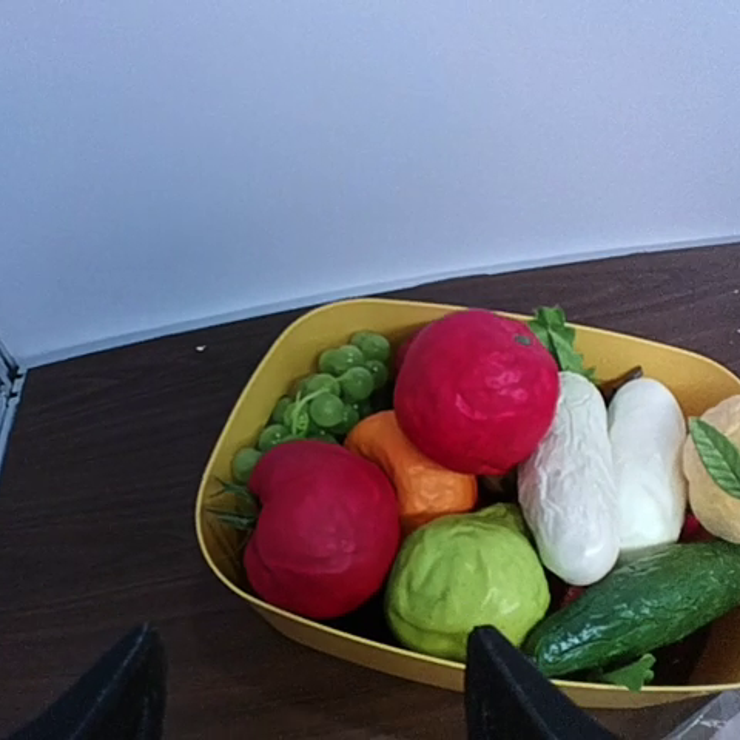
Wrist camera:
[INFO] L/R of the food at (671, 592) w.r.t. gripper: Right
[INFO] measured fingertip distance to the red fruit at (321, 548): 9.7 centimeters
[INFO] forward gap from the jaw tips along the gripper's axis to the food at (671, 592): 5.7 centimeters
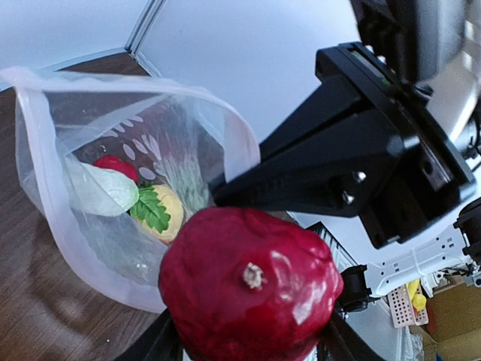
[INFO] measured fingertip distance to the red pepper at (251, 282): 4.1 centimeters
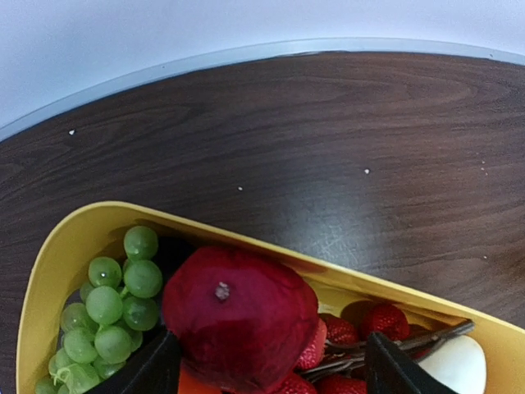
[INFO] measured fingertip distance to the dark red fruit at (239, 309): 2.0 centimeters
